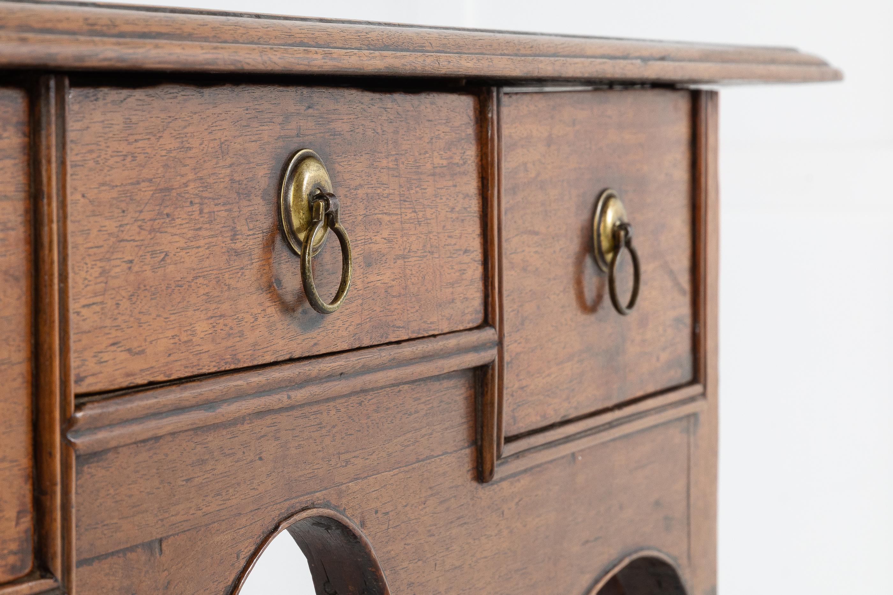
[request] Find the distance between the brass ring pull at (312, 222) and the camera. Give it in mm.
[reply] ~540 millimetres.
[request] camera to the metal ring handle at (307, 257) distance pls
Give it in mm.
[reply] ~534 millimetres.
[request] Distance of the round brass escutcheon plate at (301, 197) from the lens, in mm?
[reply] ~544 millimetres.
[request] What's the camera's distance to the drawer front at (225, 234), in mm?
[reply] ~526 millimetres.
